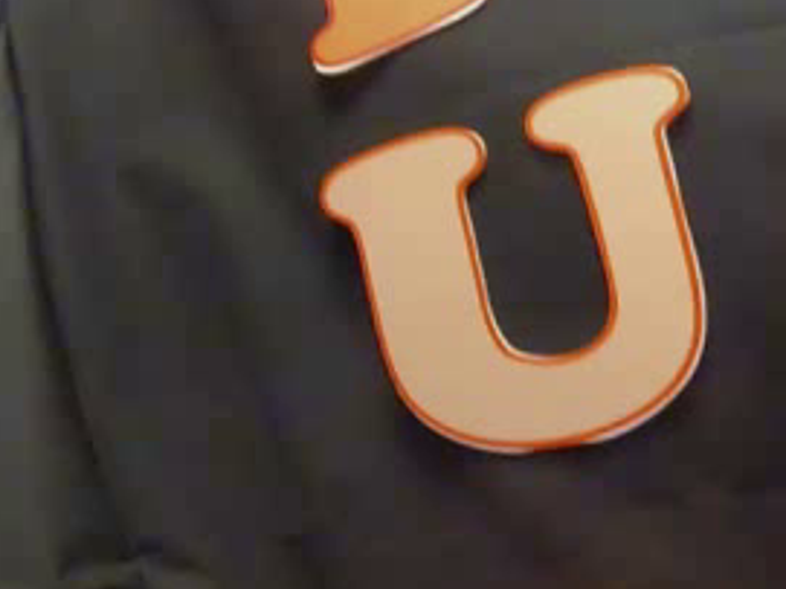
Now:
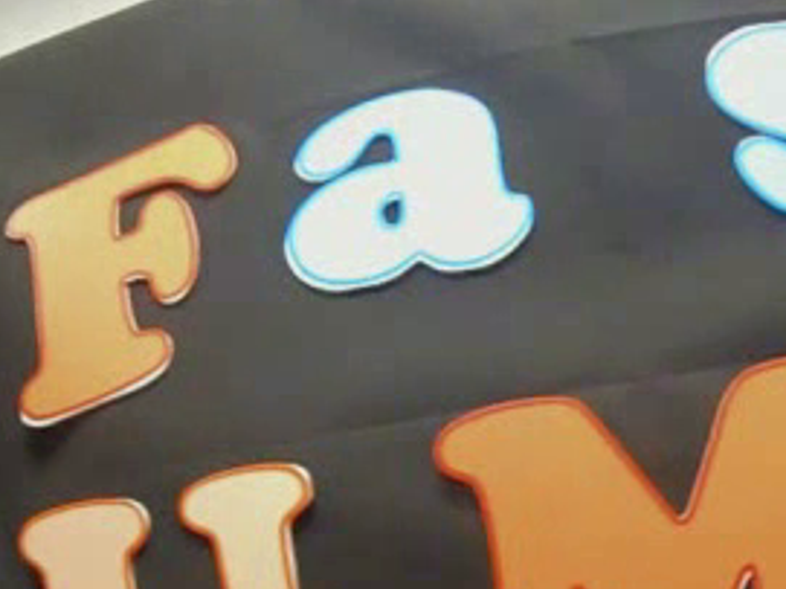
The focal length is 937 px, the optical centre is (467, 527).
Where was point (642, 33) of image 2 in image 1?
out of view
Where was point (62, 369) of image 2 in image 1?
[357, 17]
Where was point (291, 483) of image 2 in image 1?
[663, 85]
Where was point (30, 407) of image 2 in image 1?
[324, 56]
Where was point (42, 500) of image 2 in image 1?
[346, 149]
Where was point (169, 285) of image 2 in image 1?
out of view
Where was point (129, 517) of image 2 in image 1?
[460, 148]
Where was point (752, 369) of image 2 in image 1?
out of view
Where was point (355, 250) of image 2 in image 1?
out of view
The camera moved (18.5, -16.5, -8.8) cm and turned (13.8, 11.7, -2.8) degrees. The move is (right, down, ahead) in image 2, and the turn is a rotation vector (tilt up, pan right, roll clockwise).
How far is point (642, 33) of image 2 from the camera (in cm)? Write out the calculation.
Match in image 1: out of view, so can't triangulate
Depth: about 82.0 cm
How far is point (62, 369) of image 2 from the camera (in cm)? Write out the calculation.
Match in image 1: (357, 17)
Lens distortion: too large to triangulate
Depth: about 88.8 cm
